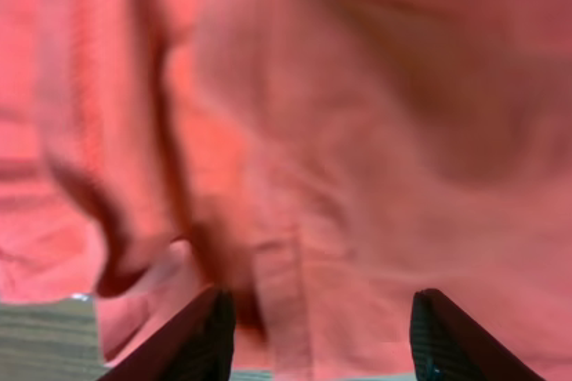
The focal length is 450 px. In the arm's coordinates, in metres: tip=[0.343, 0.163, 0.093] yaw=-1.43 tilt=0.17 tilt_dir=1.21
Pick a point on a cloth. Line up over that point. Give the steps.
Cloth: at (314, 109)
Going straight down, the gripper lands at: (354, 163)
Offset right in the picture ~ -0.015 m
Offset up in the picture ~ 0.020 m
Picture right, in the arm's axes = (cos(yaw), sin(yaw)) = (cos(-1.43), sin(-1.43)) = (0.140, -0.990)
Picture up, in the arm's axes = (-sin(yaw), cos(yaw)) = (0.990, 0.140)
Move = offset right * picture right + offset up * picture up = -0.015 * (0.140, -0.990) + 0.020 * (0.990, 0.140) = (0.018, 0.018) m
New position = tip + move = (0.343, 0.163) + (0.018, 0.018) = (0.361, 0.181) m
Length of the move = sqrt(0.018**2 + 0.018**2) = 0.025 m
Lined up already (within 0.02 m)? 0.025 >= 0.02, so no
